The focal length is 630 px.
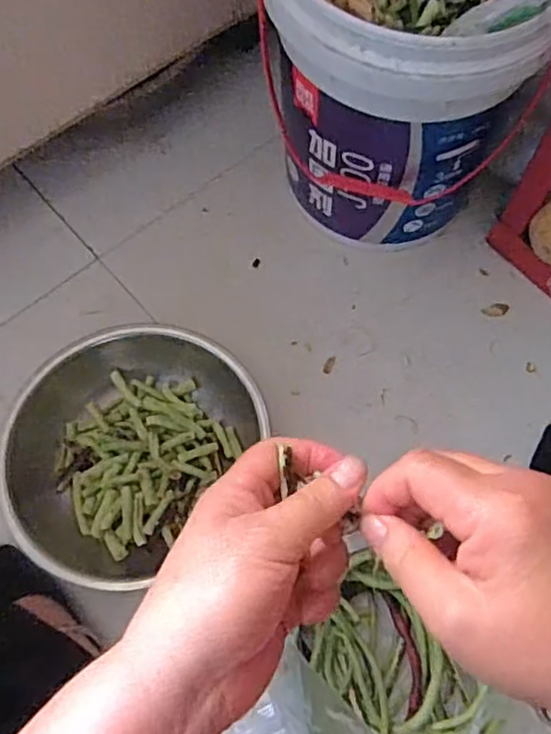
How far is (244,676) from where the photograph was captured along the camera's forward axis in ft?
0.850

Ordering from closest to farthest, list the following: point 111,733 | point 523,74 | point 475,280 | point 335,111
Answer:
point 111,733 → point 523,74 → point 335,111 → point 475,280

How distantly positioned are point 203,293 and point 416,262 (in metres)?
0.291

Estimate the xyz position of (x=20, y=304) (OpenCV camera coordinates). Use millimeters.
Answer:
(-329, -82, 846)

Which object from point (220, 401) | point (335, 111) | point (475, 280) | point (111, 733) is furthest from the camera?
point (475, 280)

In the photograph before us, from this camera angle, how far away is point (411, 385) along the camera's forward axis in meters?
0.789

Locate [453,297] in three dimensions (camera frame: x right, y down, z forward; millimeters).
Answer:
(241, -94, 841)

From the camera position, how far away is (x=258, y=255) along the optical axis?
86.1 centimetres

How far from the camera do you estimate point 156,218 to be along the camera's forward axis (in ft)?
2.940

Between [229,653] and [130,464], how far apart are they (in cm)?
50.1

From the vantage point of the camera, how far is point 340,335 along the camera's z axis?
32.04 inches

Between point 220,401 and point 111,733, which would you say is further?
point 220,401

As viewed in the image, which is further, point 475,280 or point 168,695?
point 475,280

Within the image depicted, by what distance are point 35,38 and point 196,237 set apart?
0.969 ft

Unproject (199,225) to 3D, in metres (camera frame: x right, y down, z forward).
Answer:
(-0.105, -0.199, 0.892)

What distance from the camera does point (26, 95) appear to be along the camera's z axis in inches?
30.14

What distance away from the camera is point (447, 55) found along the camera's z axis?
54.2cm

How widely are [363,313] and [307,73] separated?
30.9 centimetres

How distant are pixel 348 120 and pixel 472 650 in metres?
0.563

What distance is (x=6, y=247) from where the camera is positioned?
2.884 ft

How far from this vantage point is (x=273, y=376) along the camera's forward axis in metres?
0.787

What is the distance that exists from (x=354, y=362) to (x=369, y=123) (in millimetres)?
289
